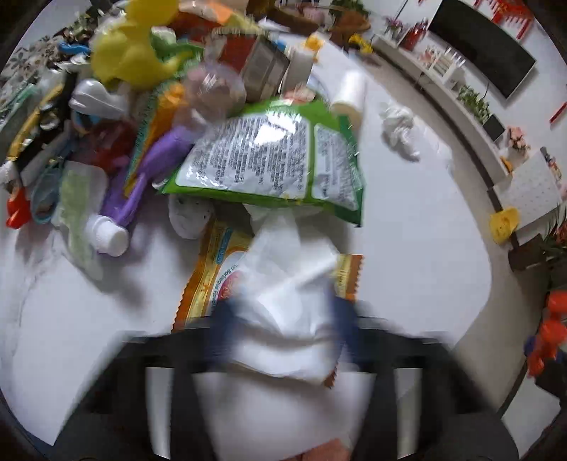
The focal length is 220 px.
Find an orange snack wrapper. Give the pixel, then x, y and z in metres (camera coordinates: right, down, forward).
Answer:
(209,280), at (-0.045, 0.030, 0.123)

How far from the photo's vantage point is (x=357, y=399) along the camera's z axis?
0.118 m

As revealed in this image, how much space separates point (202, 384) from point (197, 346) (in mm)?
73

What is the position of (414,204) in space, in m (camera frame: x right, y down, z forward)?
(0.130, -0.025, 0.191)

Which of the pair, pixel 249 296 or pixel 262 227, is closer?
pixel 249 296

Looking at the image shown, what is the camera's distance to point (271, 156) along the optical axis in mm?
115

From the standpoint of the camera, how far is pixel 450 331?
0.491 ft

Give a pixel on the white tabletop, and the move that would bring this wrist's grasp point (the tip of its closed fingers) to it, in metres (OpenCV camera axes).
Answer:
(418,248), offset (0.123, -0.018, 0.043)

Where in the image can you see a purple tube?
[156,173]

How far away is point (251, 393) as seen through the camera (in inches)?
4.36

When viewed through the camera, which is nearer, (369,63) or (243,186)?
(243,186)

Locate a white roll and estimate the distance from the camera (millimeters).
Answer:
(349, 94), 198 millimeters

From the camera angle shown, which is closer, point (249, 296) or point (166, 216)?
point (249, 296)

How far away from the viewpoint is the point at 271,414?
10.6 centimetres

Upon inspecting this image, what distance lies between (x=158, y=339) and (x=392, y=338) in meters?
0.090

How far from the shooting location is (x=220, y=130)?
11.9 cm

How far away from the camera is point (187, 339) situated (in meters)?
0.069

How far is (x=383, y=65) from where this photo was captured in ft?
6.823

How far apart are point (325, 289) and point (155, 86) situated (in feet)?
0.599

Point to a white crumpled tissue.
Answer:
(287, 283)

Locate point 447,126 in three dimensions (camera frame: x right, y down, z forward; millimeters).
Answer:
(1875, -1199, 1787)

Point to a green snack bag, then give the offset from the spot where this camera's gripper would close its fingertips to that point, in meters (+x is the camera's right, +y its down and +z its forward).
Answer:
[269,159], offset (-0.008, -0.073, -0.016)

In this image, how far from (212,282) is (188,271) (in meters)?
0.024
